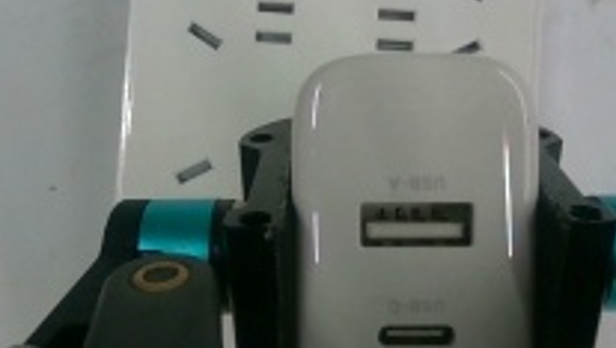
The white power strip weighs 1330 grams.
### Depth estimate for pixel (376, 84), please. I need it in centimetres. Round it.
Roughly 9 cm from the viewpoint.

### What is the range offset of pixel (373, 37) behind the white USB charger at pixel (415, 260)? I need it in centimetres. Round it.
That's about 4 cm.

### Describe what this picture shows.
A black gripper with teal parts holds a white charger with USB-A and USB-C ports in front of a white power strip with several slots.

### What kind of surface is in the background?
It is a plain, light grey surface.

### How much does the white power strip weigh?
The white power strip weighs 1330 grams.

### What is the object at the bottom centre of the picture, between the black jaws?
A white USB charger

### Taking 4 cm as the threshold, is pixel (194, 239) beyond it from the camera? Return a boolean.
True

